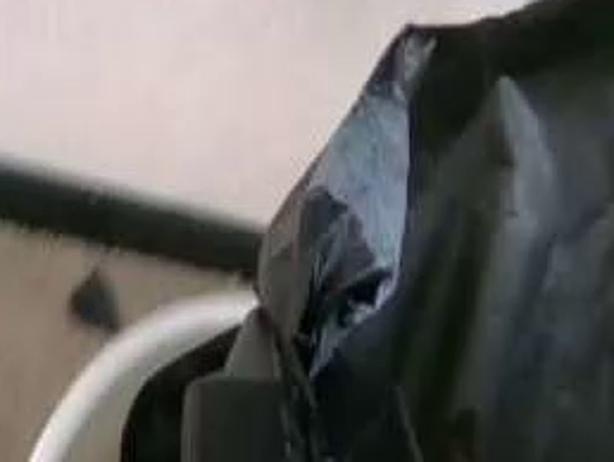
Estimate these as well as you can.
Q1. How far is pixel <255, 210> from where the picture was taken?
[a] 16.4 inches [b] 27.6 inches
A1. b

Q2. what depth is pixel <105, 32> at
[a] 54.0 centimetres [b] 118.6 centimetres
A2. a

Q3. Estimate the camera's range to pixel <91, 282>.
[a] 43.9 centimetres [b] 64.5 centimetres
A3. b

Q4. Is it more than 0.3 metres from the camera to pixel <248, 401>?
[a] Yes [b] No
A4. b

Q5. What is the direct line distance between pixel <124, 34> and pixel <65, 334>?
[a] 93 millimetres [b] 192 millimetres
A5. b

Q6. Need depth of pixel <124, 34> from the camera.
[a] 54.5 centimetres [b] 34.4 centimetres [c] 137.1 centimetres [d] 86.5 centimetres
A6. a

